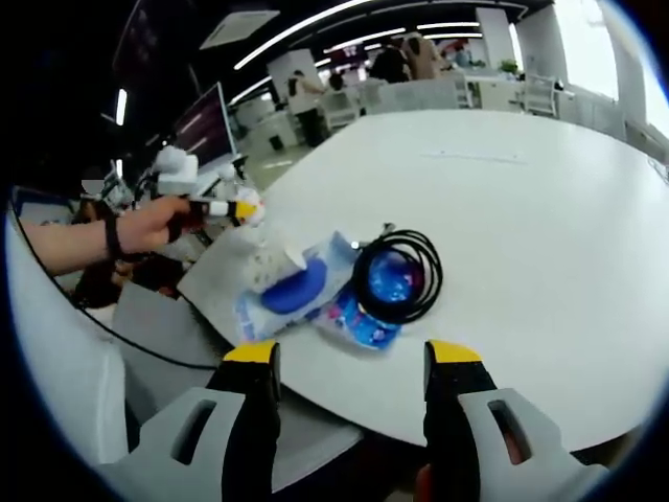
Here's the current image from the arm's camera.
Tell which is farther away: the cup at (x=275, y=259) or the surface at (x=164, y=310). the surface at (x=164, y=310)
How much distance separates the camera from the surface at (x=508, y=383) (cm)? 13.8 centimeters
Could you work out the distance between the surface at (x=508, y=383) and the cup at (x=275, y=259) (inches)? 12.1 inches
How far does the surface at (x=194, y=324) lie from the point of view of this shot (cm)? 33.1 centimeters
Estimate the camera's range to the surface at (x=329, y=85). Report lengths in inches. 93.1 inches
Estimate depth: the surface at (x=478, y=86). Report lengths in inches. 74.8 inches
